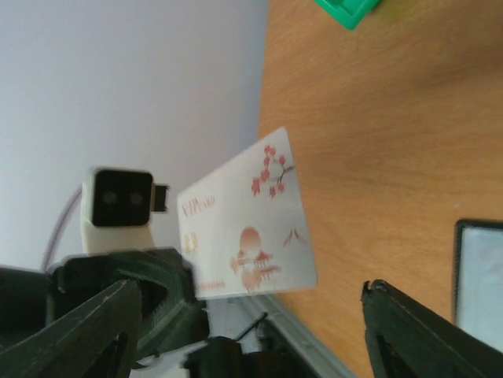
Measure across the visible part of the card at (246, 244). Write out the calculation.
True size ≈ 5.4 cm
Edges: (229, 161), (256, 293)
Apparent size = sqrt((256 - 229)^2 + (293 - 161)^2) = 135 px
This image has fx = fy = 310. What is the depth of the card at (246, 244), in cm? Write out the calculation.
Distance = focal length * true size / apparent size = 310 * 5.4 / 135 = 12.4 cm
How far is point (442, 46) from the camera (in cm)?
26.2
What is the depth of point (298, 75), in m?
0.505
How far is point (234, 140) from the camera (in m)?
0.718
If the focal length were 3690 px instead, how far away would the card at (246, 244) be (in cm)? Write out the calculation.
Distance = focal length * true size / apparent size = 3690 * 5.4 / 135 = 147.6 cm
